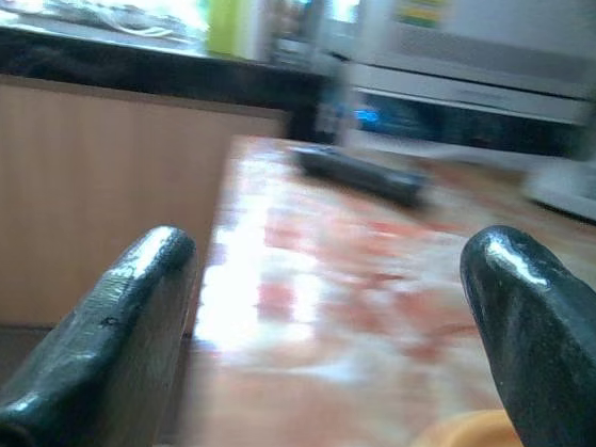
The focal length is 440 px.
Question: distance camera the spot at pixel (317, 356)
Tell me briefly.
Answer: 0.258 m.

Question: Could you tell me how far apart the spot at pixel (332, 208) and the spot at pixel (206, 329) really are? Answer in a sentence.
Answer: It comes to 0.219 m.

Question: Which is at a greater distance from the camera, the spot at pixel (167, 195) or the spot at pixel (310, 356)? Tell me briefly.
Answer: The spot at pixel (167, 195).

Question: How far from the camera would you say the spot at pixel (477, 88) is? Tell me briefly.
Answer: Roughly 0.744 m.

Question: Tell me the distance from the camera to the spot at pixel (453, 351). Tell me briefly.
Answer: Looks like 0.286 m.

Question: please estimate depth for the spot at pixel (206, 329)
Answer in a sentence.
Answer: It's about 0.257 m away.

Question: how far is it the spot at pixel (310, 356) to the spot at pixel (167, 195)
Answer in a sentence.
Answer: The distance is about 0.653 m.

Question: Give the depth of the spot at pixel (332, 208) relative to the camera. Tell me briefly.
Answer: 0.440 m.

